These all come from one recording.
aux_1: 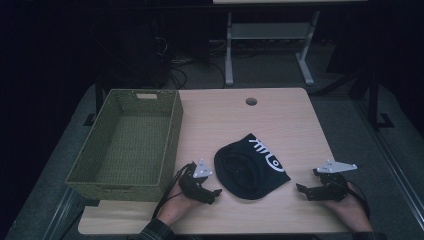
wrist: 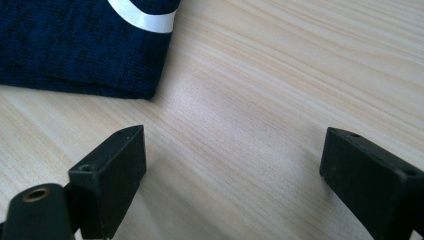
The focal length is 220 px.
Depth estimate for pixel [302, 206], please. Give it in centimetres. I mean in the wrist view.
The camera is 10.2 cm from pixel [302, 206].
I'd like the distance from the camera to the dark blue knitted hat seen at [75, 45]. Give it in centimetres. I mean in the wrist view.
That's 12.5 cm.
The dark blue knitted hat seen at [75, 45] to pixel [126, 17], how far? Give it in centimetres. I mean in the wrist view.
I get 3.4 cm.
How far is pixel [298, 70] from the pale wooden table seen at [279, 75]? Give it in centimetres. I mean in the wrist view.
It comes to 1.3 cm.
